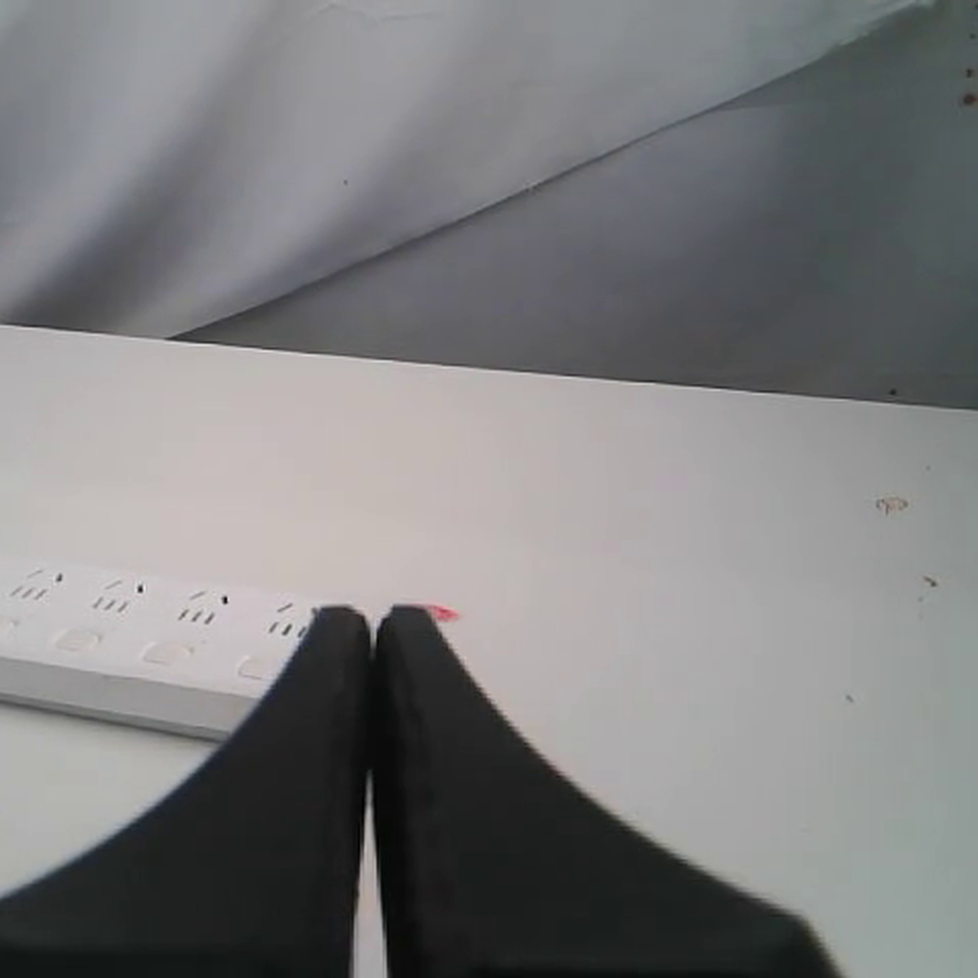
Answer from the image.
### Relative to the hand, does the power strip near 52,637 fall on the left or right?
The answer is left.

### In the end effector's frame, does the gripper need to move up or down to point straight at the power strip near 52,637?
Move down.

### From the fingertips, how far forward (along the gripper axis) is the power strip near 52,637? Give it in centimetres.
Close to 26.9 centimetres.

